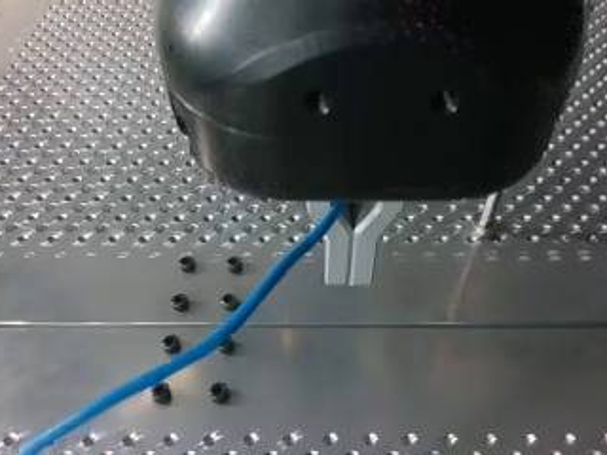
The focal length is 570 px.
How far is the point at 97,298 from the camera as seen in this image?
35.1 cm

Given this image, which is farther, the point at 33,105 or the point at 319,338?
the point at 33,105

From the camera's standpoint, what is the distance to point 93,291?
1.164 feet

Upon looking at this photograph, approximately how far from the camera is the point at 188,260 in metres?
0.37

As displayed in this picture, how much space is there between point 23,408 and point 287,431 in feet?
0.45

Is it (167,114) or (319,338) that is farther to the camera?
(167,114)

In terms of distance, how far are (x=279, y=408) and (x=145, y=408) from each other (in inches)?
2.78

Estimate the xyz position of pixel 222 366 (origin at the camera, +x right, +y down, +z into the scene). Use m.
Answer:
(-0.045, 0.077, 0.317)

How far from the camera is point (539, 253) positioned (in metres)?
0.38

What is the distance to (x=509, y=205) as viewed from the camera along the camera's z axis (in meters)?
0.41

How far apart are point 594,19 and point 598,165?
25.2cm

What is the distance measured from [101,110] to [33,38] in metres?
0.15

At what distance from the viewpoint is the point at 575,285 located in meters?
0.36

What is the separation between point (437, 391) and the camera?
0.31 metres

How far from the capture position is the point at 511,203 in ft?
1.35

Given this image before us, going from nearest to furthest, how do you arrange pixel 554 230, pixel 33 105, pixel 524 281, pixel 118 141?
pixel 524 281 < pixel 554 230 < pixel 118 141 < pixel 33 105

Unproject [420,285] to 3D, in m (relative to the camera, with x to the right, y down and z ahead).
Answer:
(0.073, 0.036, 0.359)
